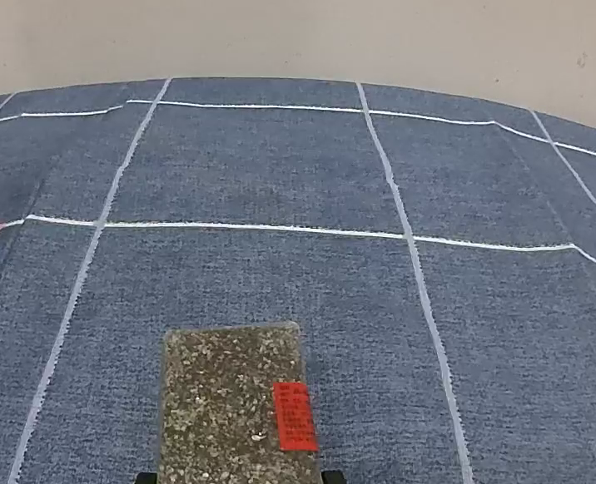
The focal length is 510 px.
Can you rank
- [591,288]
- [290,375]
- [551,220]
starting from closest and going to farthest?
[290,375], [591,288], [551,220]

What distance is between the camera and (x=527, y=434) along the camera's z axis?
13.8 centimetres

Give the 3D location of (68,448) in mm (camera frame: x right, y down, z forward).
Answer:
(-63, 55, 123)

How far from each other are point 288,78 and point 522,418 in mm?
267

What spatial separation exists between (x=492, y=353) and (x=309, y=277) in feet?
0.228

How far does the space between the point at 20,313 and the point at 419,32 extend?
0.959 feet

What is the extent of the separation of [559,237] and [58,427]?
8.70 inches

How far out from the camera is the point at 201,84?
32.6 centimetres

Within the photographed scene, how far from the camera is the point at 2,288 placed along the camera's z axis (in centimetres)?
17.1

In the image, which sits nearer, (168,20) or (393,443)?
(393,443)

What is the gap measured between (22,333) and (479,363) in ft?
0.505

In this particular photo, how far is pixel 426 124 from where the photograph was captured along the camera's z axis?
0.974ft

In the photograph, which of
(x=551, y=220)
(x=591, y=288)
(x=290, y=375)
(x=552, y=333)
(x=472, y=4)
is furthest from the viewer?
(x=472, y=4)

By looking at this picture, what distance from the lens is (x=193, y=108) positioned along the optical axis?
0.293 meters

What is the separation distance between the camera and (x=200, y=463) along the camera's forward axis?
0.322 ft

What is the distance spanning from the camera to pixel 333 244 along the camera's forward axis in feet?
0.655

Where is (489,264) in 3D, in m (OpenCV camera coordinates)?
(0.077, 0.006, 0.199)

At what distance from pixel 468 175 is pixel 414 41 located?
0.405 ft

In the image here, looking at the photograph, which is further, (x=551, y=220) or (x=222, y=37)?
(x=222, y=37)

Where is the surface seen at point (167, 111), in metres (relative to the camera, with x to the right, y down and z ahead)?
(-0.074, -0.079, 0.290)

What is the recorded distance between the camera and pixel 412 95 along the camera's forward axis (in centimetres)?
33.3

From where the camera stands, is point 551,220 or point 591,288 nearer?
point 591,288

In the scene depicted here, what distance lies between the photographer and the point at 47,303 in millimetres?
166
